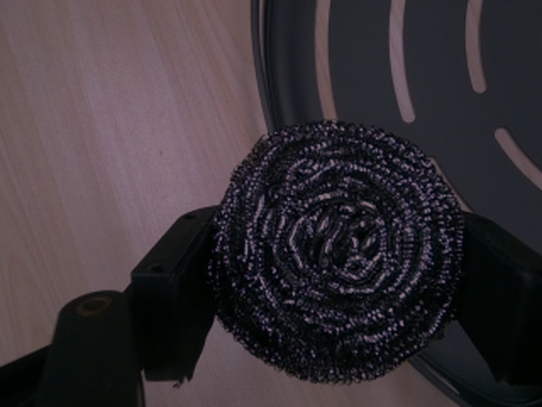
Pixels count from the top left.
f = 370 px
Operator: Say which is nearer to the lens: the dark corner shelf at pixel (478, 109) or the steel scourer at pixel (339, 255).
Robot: the steel scourer
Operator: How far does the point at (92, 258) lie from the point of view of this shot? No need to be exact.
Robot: around 0.21m
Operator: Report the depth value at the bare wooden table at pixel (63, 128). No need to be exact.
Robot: around 0.22m
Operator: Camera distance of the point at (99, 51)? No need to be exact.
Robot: around 0.22m
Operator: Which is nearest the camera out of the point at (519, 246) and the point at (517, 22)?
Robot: the point at (519, 246)
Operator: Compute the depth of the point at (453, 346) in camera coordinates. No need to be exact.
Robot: around 0.19m
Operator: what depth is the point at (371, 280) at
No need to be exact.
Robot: around 0.08m
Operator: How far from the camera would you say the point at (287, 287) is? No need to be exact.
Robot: around 0.08m
